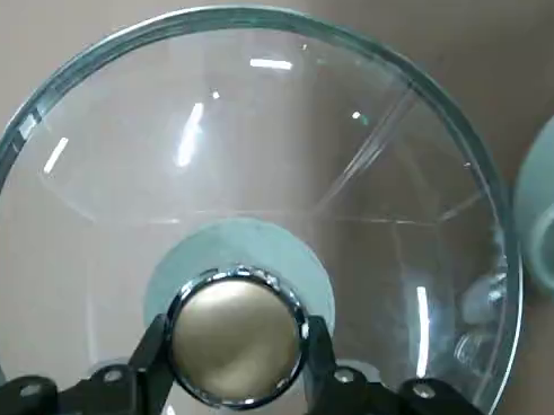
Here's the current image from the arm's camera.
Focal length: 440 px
distance camera pixel (66, 144)
A rough figure will do. Use a full sentence.
Along the camera's viewing axis, pixel (66, 144) is 20 cm out.
Please tell me the depth of pixel (257, 298) as seen from the camera. A rough figure will do. Use a full sentence.
From the look of it, pixel (257, 298) is 14 cm from the camera.
From the camera's viewpoint, is pixel (520, 161) closer in than pixel (75, 155)?
nope
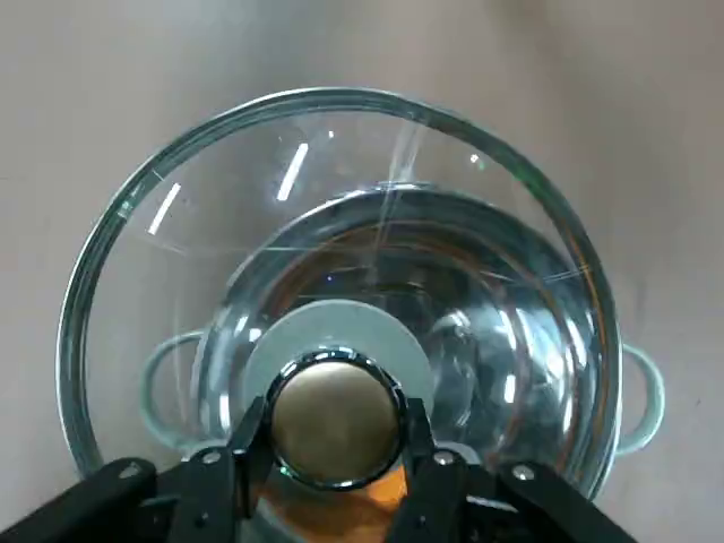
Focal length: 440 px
distance camera pixel (692, 479)
A rough figure will do. Use a full sentence.
Along the camera's viewing axis, pixel (692, 479) is 38 cm out.
Please tell me the depth of pixel (18, 247) as seen from the camera. A rough figure will do. Use a full sentence.
From the look of it, pixel (18, 247) is 37 cm from the camera.
From the camera's viewpoint, is pixel (174, 367) closer in than pixel (608, 184)?
yep
